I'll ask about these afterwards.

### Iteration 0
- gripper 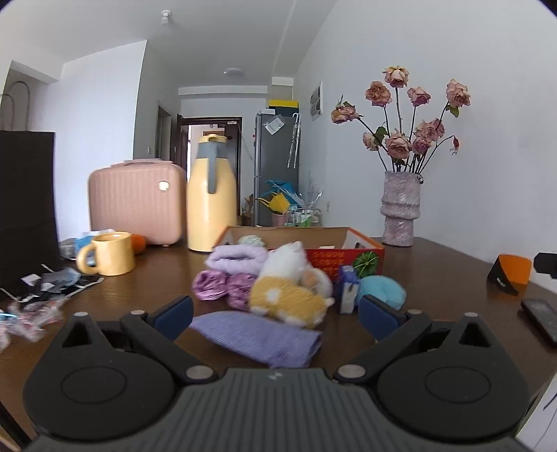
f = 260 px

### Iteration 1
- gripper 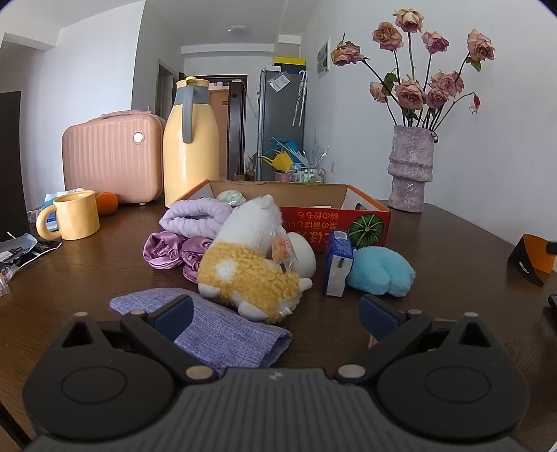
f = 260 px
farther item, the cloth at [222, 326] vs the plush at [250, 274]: the plush
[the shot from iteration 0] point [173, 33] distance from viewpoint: 2.20 metres
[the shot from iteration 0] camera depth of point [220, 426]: 0.04 metres
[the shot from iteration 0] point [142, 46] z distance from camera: 2.24 metres
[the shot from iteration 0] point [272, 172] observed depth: 3.29 metres
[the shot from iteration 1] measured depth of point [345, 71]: 1.62 metres
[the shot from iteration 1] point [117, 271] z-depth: 0.30 metres
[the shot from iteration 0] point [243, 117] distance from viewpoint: 4.64 metres
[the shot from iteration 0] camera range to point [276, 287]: 0.33 metres
